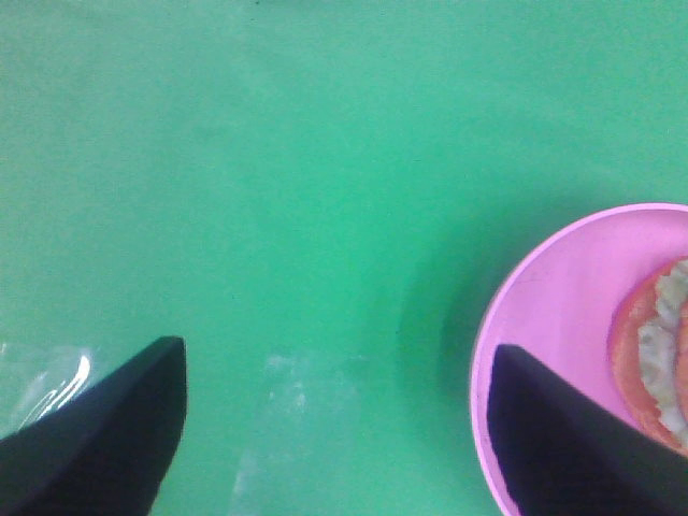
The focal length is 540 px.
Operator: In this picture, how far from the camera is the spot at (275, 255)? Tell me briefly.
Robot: It's about 31.1 centimetres away.
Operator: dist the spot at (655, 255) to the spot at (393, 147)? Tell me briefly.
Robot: It's about 16.3 centimetres.
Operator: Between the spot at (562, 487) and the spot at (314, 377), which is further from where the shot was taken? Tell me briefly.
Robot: The spot at (314, 377) is farther.
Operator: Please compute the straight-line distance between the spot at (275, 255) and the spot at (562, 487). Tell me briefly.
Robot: Approximately 23.5 centimetres.
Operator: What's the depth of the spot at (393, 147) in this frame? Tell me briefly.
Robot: It's roughly 32.2 centimetres from the lens.
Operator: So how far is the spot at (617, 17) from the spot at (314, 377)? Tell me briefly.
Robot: 28.8 centimetres
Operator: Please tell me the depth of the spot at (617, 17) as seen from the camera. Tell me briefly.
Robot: Close to 33.8 centimetres.
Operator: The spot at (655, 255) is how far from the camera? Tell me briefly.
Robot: 31.4 centimetres, roughly.
